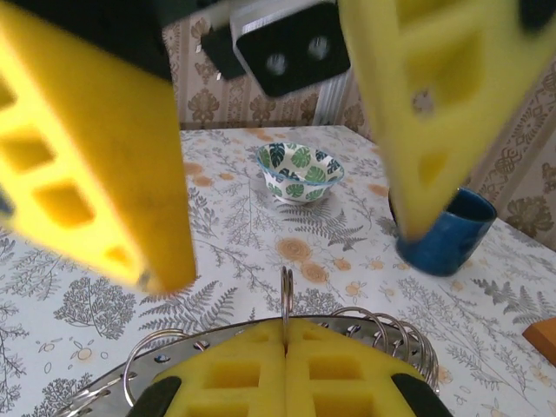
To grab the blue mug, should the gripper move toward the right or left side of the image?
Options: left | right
right
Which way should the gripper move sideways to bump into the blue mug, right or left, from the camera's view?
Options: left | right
right
